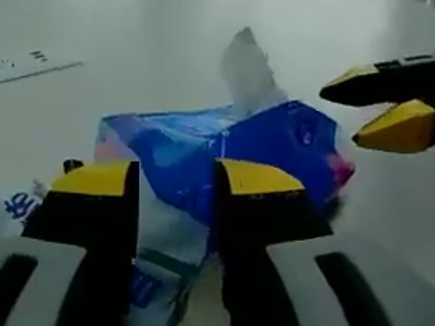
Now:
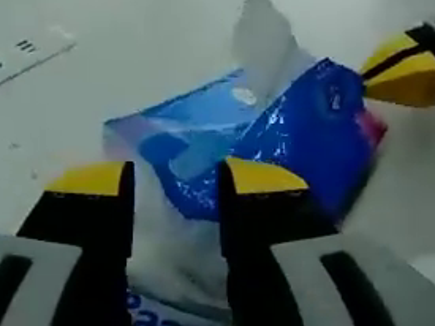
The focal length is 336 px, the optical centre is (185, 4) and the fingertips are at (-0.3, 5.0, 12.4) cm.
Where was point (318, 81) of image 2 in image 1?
[289, 116]
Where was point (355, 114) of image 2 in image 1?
[324, 152]
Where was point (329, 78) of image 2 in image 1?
[300, 116]
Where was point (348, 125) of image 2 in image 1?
[318, 161]
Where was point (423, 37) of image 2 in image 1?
[389, 70]
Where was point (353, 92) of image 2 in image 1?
[324, 132]
